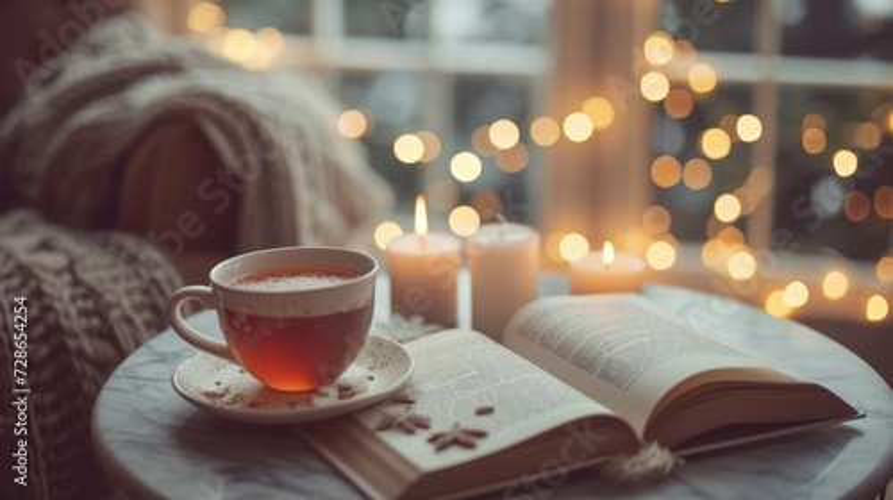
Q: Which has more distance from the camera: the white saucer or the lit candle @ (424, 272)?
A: lit candle
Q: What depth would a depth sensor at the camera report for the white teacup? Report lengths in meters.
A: 0.871
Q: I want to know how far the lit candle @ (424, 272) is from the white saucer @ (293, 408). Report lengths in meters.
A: 0.208
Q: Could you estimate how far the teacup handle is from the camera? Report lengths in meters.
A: 0.919
